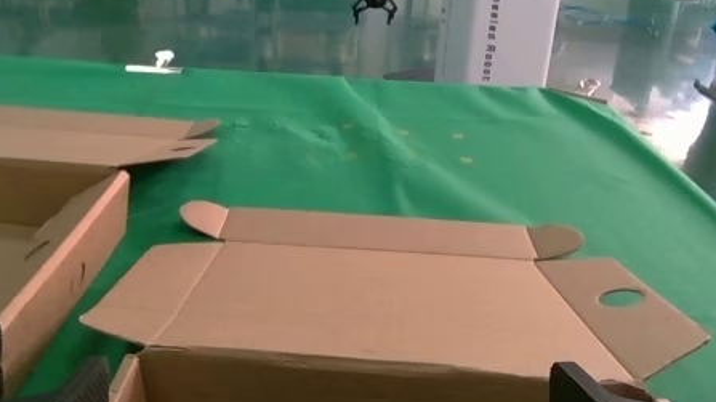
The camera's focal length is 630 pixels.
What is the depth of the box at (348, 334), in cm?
36.3
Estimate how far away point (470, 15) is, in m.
1.733
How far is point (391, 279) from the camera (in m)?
0.444
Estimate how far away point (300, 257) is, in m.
0.481
